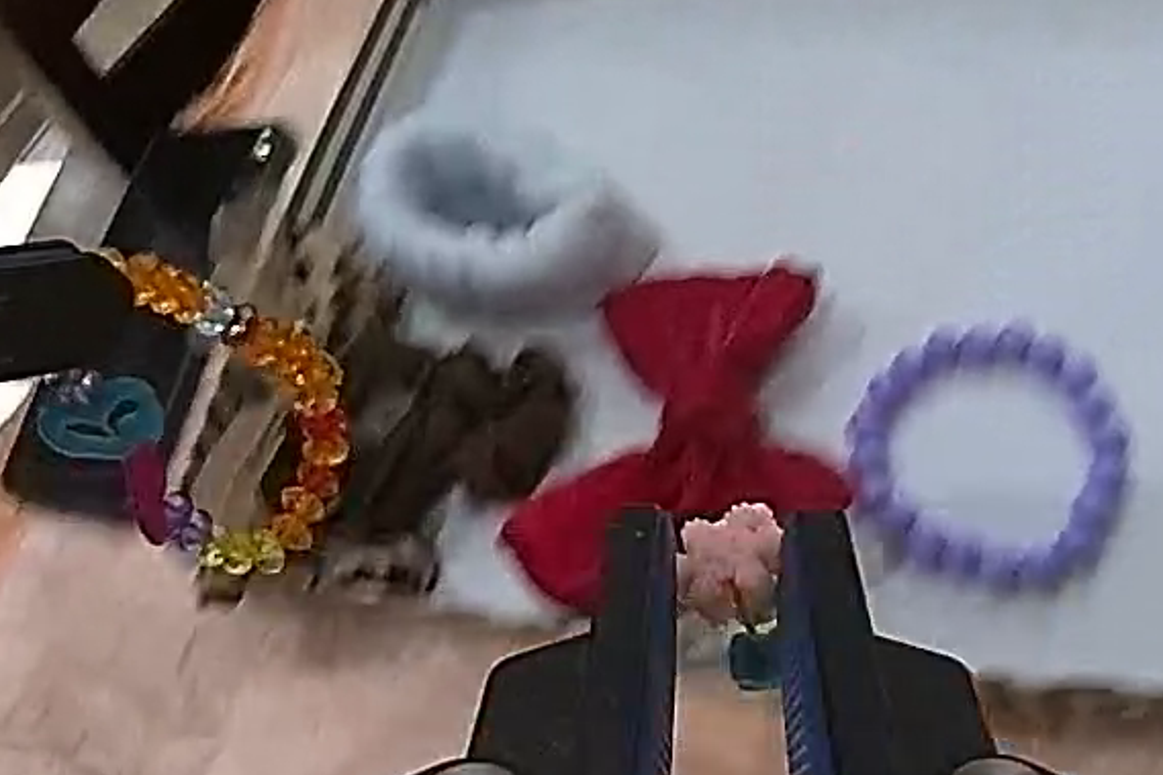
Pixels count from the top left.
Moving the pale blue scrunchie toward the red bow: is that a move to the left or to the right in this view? Right
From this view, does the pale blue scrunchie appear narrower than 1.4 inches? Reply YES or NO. NO
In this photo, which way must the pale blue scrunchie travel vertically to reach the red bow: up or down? Down
